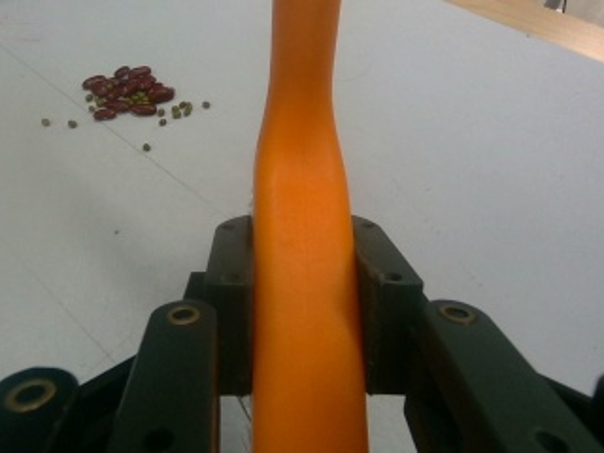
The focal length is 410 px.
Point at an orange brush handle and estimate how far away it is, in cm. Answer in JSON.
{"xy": [310, 412], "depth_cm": 7.4}
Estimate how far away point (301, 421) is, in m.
0.073
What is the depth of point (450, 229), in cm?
22.7
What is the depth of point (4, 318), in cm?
19.6
